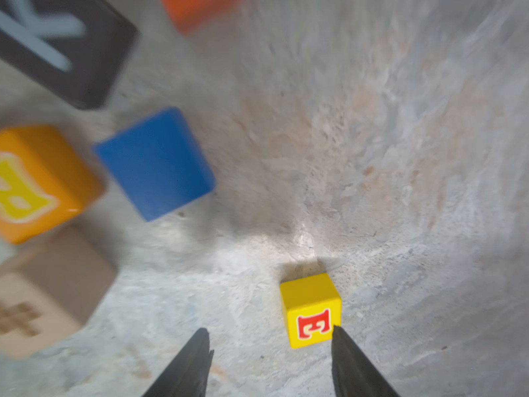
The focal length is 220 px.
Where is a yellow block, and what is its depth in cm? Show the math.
Position in the image: (311, 298)
Opposite edges: (284, 317), (341, 303)
Size in the image = √((341 − 284)² + (317 − 303)²) = 59 px
Actual size ≈ 3.1 cm
Distance from the camera = focal length × actual size ÷ size in the image = 220 × 3.1 ÷ 59 = 11.6 cm
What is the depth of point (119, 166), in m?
0.075
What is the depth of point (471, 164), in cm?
11.3
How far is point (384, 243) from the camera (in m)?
0.125
